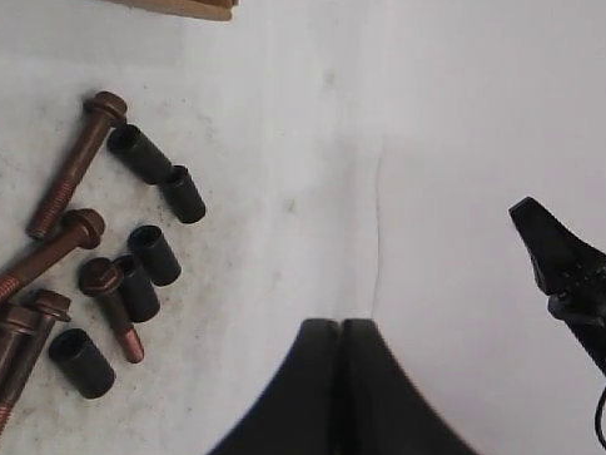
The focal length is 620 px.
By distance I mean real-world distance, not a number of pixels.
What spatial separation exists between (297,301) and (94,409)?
11.15 inches

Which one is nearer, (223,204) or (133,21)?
(133,21)

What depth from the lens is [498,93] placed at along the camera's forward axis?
697 mm

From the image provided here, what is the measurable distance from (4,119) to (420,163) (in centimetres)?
58.6

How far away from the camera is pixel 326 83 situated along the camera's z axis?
0.603m

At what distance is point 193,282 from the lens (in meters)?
0.402

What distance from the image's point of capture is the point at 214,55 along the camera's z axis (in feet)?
1.300

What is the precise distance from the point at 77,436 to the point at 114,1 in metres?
0.210

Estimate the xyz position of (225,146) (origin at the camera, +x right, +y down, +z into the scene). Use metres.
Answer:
(-0.053, -0.056, 0.422)

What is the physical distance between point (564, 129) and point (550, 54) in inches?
3.30

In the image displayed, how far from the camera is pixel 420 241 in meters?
0.796

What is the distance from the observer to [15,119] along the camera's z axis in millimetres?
253

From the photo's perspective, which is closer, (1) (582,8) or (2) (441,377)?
(1) (582,8)

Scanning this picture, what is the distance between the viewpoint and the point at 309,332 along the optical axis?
0.111m

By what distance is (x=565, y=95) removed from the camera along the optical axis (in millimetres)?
663

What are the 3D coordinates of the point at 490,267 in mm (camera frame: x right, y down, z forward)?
(229, 49, 755)

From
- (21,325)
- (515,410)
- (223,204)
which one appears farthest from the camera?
(515,410)

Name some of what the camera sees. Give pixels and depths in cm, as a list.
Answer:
- bolts (73, 168): 27.5 cm
